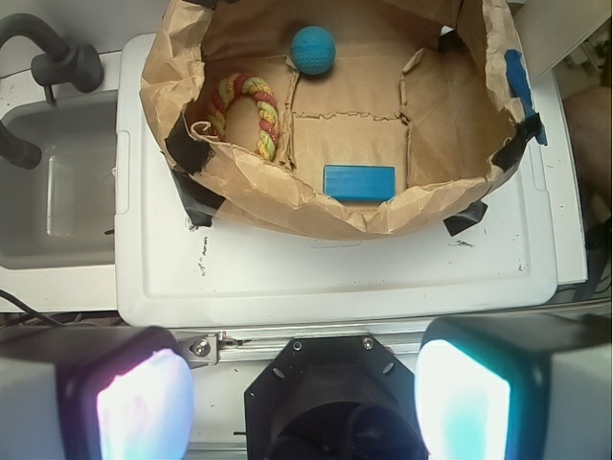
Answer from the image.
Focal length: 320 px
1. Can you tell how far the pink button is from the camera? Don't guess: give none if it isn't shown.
none
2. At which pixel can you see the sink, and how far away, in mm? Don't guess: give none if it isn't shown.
53,183, 343 mm
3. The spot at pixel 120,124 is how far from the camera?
Approximately 314 mm
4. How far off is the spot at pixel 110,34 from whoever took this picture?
Approximately 314 mm
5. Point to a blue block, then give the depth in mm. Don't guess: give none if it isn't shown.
358,183, 278 mm
